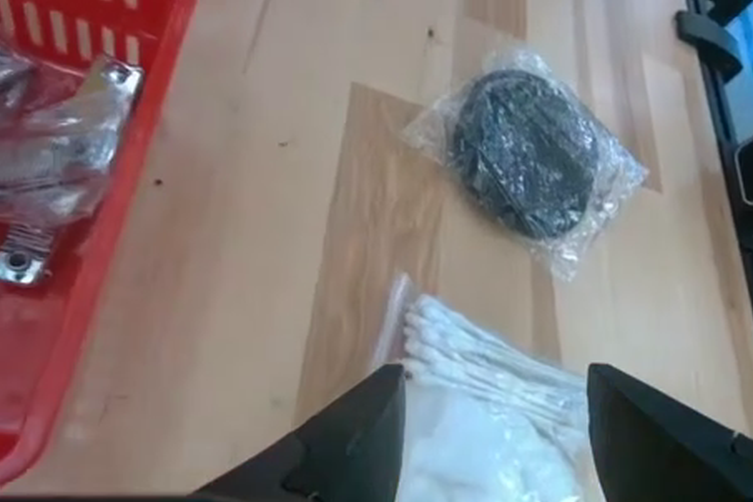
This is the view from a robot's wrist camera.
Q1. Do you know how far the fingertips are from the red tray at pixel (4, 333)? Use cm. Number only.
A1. 14.4

